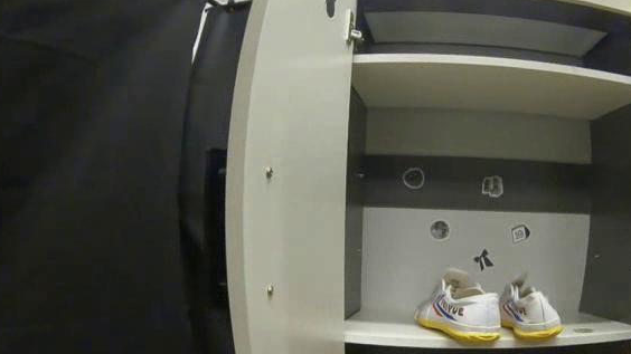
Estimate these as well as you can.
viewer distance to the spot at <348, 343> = 17.2 inches
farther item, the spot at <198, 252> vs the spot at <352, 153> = the spot at <198, 252>
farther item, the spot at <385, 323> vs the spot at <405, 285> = the spot at <405, 285>
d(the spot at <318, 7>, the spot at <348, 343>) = 18.6 inches
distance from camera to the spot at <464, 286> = 18.8 inches
